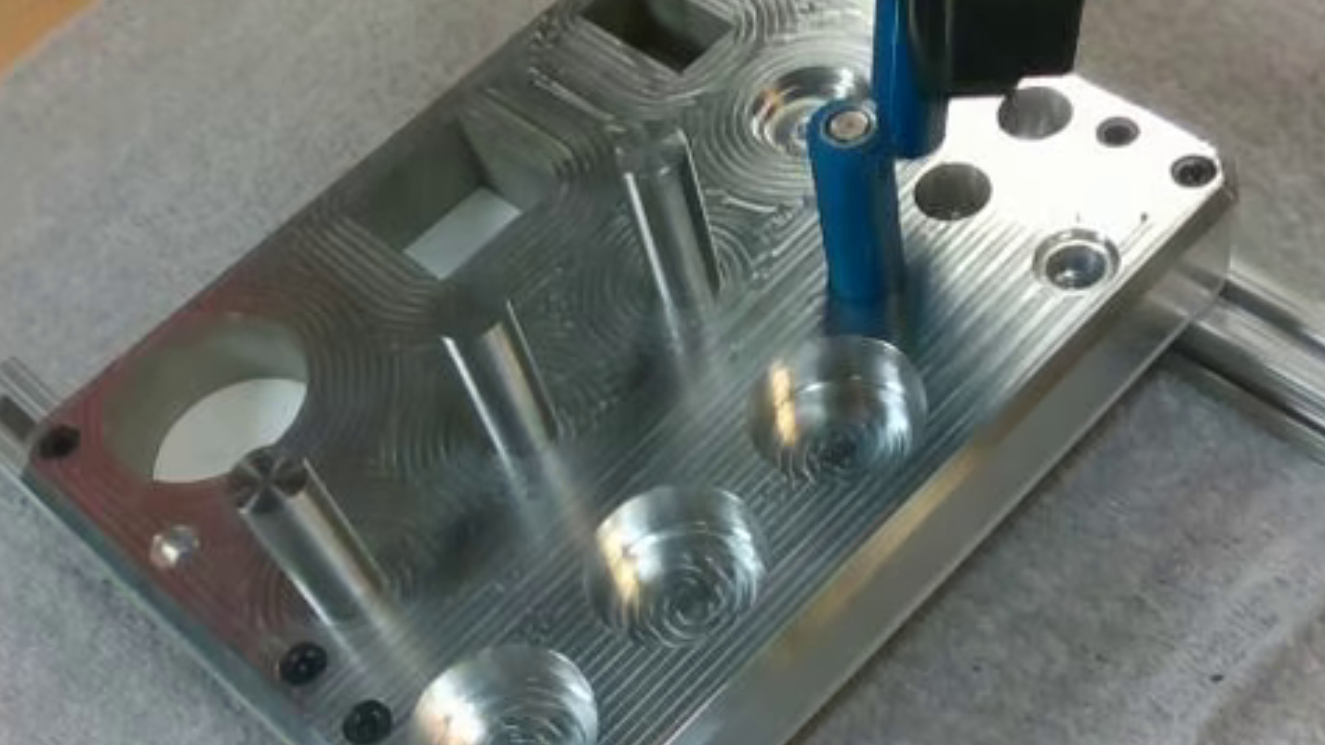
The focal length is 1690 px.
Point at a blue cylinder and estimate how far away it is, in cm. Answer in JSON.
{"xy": [849, 149], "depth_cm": 34.2}
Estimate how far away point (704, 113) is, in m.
0.415
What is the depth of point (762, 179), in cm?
40.2
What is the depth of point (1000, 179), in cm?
39.0
